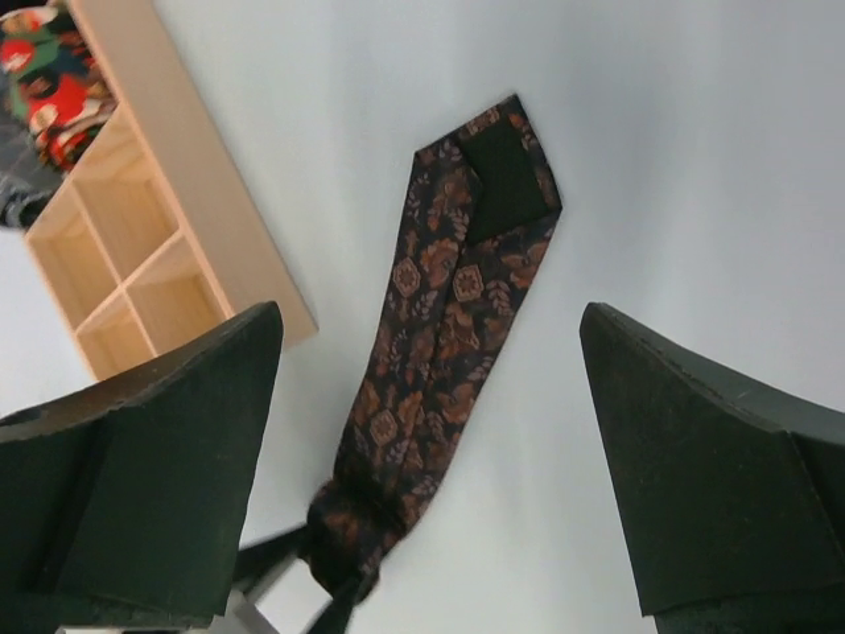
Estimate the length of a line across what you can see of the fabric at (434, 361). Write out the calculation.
Actual span ≈ 28.3 cm
Opposite edges: (367, 587), (513, 96)
Span in the image = √((513 - 367)² + (587 - 96)²) = 512 px
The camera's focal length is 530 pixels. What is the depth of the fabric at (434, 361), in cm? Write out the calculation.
Depth = focal length · actual span / span in the image = 530 · 28.3 / 512 = 29.3 cm
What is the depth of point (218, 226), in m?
0.325
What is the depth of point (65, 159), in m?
0.346
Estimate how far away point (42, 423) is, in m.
0.073
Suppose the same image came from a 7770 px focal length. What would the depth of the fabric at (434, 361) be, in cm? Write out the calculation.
Depth = focal length · actual span / span in the image = 7770 · 28.3 / 512 = 429.5 cm
